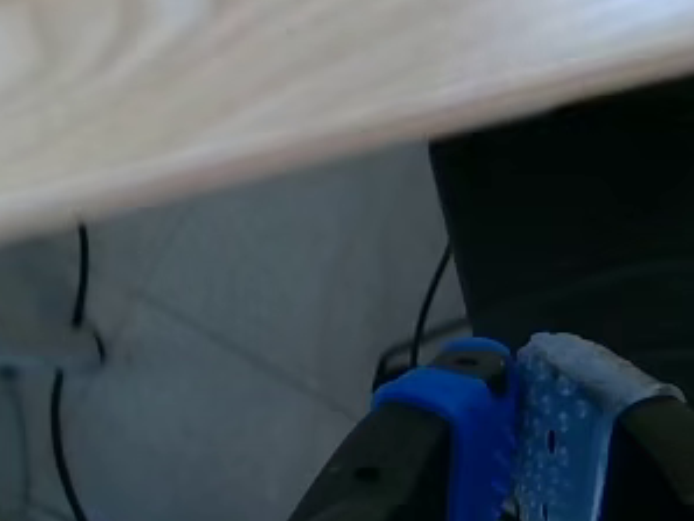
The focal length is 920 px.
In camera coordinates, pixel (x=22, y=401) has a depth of 38 inches.
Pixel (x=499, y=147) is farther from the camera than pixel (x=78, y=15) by 9 inches.
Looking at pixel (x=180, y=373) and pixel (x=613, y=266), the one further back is pixel (x=180, y=373).
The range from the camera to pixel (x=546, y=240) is 16 inches.
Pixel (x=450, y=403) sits 4 inches from the camera.
